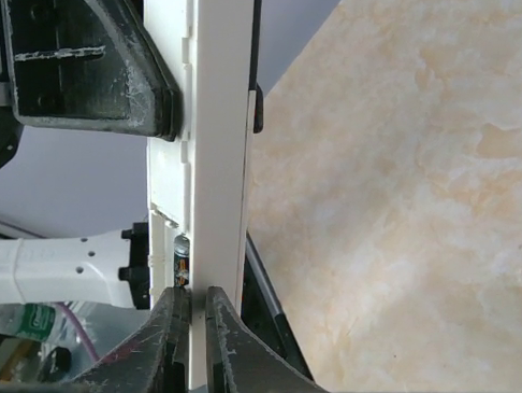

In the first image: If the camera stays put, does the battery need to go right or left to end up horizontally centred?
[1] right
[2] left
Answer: [1] right
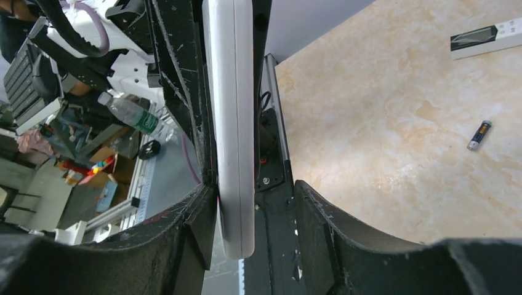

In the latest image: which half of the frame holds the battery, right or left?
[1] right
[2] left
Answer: [1] right
